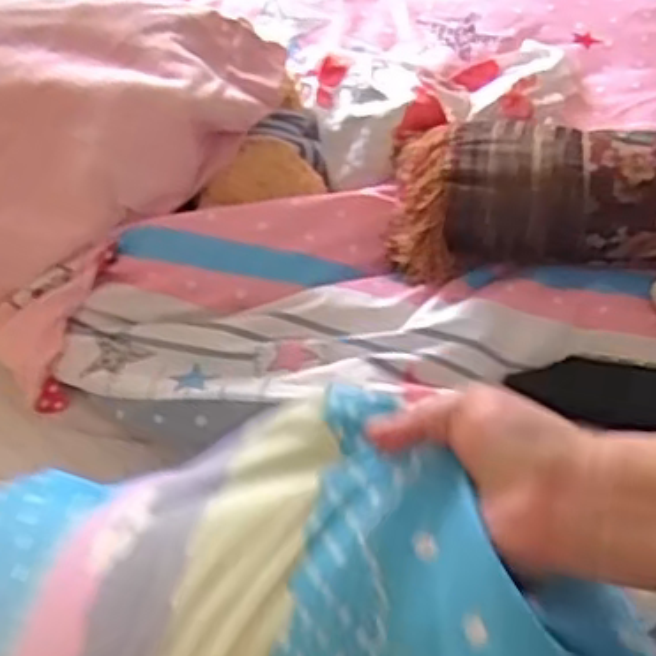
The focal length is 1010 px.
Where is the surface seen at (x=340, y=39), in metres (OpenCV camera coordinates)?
(0.016, -0.363, 1.262)

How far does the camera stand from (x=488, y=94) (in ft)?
3.81

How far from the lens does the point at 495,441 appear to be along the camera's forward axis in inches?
17.34

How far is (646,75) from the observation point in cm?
120.3

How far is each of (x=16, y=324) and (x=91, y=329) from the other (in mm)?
71

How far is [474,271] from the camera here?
1.03 m

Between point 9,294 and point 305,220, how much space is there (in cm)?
29.4

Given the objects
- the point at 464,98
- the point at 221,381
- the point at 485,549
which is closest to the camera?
the point at 485,549

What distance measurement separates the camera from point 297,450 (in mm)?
507

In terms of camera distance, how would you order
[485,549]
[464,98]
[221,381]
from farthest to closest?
[464,98] → [221,381] → [485,549]

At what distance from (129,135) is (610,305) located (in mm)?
492

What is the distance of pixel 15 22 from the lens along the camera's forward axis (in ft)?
3.29

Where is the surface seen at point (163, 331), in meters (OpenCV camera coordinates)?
(-0.154, 0.003, 0.959)

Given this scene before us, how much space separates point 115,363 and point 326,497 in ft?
1.72

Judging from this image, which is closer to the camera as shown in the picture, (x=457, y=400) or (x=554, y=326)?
(x=457, y=400)

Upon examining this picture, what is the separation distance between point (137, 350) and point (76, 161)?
0.613 feet

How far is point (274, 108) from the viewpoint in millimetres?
1024

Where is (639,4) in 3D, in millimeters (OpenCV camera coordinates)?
(398, -415, 1270)

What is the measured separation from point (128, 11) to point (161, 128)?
0.13m

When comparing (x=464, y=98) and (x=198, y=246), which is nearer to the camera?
(x=198, y=246)

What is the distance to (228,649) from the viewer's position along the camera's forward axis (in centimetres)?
47.6

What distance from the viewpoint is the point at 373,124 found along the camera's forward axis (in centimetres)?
109.4
